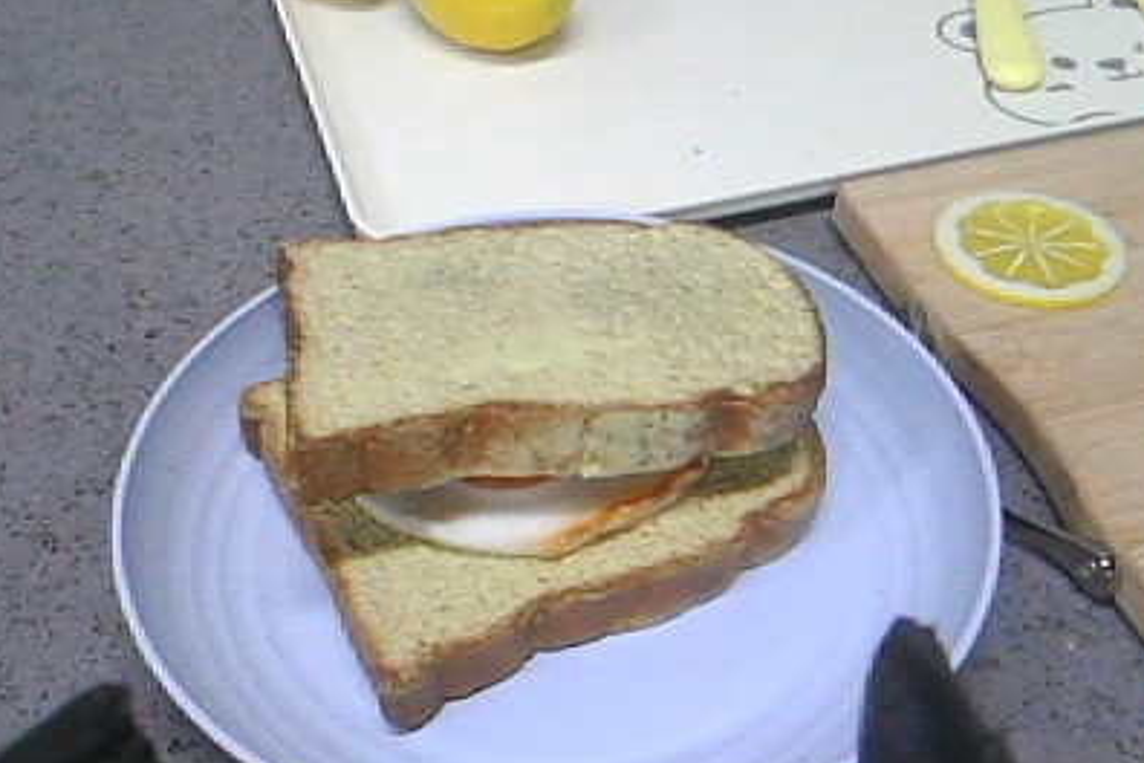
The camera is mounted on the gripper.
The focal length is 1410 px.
From the camera's view, relative to the white tray at <758, 50>, the sandwich is on the left.
In image terms, the vertical direction the white tray at <758, 50> must move to reach the sandwich is down.
toward the sandwich, the camera-relative depth direction for the white tray at <758, 50>: closer
